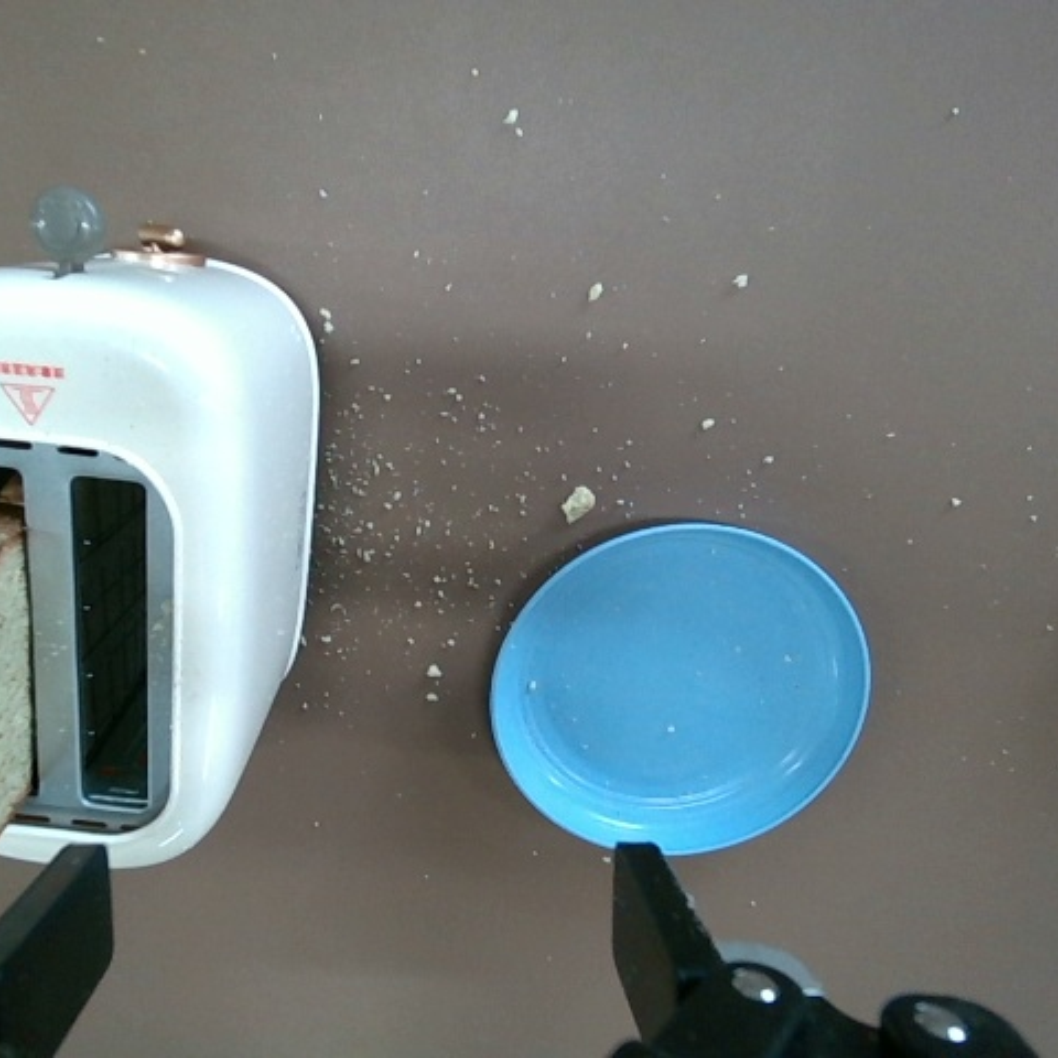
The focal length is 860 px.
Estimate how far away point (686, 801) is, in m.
0.49
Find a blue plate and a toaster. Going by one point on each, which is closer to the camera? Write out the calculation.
Blue plate: at (679, 684), depth: about 46.8 cm
Toaster: at (139, 380), depth: about 26.4 cm
Depths: 26.4 < 46.8
Closer to the camera: toaster
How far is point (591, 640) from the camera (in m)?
0.46
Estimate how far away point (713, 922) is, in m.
0.53
